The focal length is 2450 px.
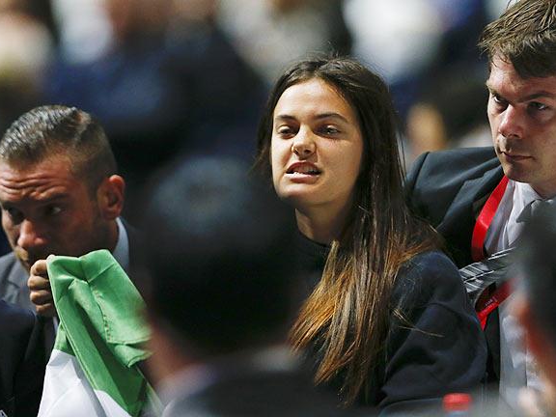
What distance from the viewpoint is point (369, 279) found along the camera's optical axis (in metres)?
5.41

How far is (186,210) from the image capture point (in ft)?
10.7

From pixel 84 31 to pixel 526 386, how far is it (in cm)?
448

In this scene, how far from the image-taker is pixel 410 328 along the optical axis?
5.26 meters

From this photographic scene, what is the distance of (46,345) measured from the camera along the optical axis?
247 inches

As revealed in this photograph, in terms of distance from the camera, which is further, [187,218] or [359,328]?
[359,328]

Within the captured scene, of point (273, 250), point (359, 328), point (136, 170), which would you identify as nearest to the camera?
point (273, 250)

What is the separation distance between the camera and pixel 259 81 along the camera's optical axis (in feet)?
29.3

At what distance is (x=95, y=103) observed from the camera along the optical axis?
29.9 feet

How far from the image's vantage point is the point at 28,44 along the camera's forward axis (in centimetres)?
939

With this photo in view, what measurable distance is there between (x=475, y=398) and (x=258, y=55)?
4.52 metres

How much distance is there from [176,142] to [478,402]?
456 centimetres

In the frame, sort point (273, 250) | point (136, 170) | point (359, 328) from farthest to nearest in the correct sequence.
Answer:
point (136, 170), point (359, 328), point (273, 250)

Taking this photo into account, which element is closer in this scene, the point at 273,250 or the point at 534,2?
the point at 273,250

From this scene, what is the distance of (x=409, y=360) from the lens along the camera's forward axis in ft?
17.2

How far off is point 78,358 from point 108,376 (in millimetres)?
79

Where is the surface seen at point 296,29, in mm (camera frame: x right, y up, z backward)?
(70, 668, -9141)

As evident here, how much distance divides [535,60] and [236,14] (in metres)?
3.37

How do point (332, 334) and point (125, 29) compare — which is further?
point (125, 29)

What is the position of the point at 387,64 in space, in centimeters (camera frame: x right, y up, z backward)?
(41, 55, -926)

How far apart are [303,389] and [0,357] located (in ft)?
9.61

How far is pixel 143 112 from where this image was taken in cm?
874

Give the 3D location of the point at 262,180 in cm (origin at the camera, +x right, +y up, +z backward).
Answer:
(-4, 7, -598)
